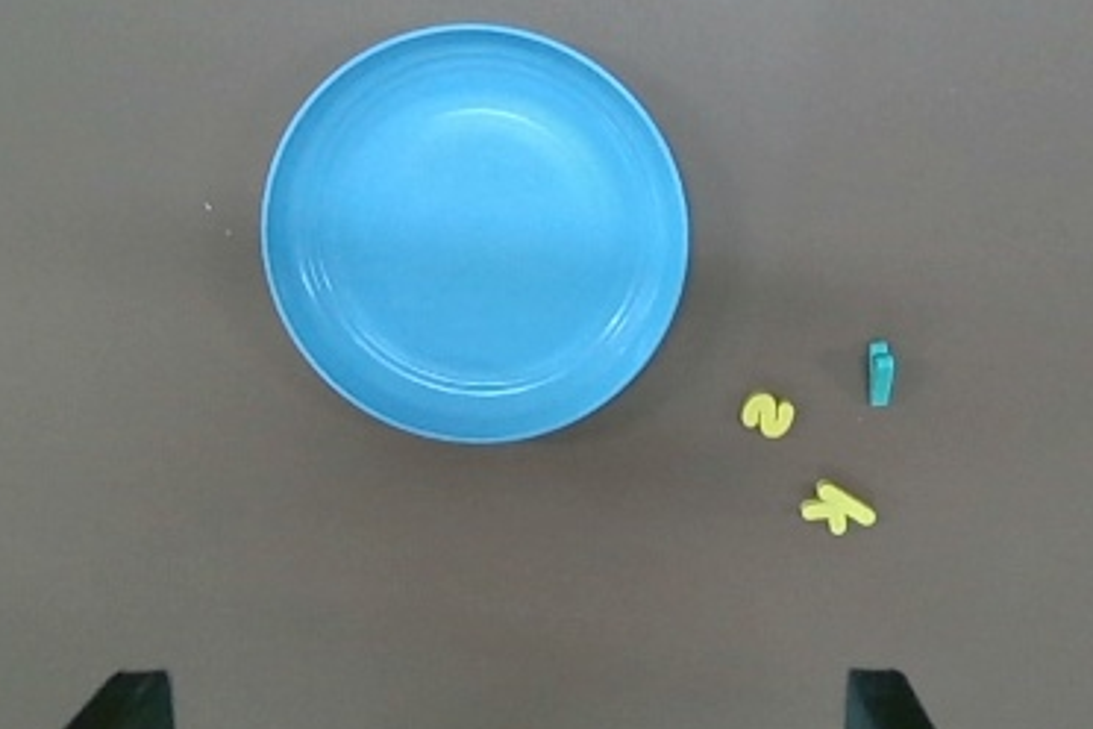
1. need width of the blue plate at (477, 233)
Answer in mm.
Maybe 199 mm.
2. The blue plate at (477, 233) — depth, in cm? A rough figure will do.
The blue plate at (477, 233) sits about 55 cm away.
